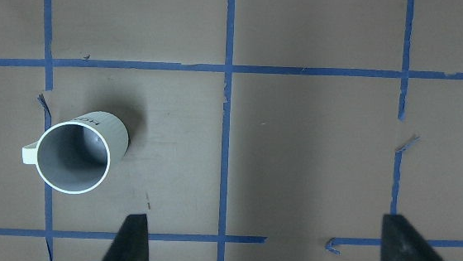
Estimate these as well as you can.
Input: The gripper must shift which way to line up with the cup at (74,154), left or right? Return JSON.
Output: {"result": "left"}
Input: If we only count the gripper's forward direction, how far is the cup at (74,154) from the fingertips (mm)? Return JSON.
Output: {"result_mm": 347}
